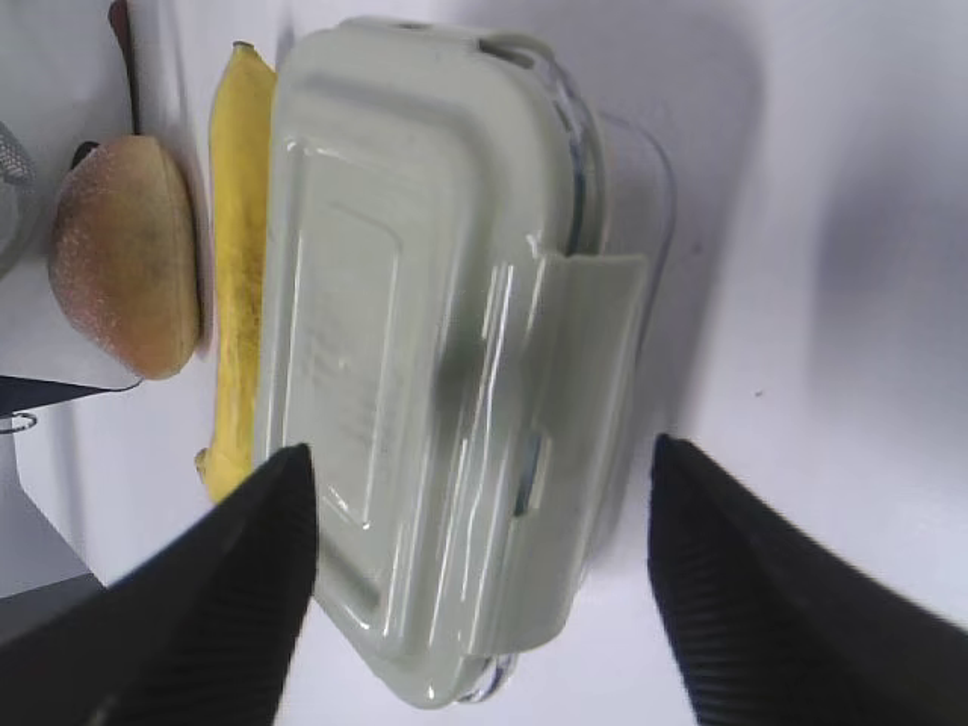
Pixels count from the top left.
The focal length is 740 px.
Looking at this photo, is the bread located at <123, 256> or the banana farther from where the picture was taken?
The bread.
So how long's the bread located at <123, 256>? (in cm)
~10.6 cm.
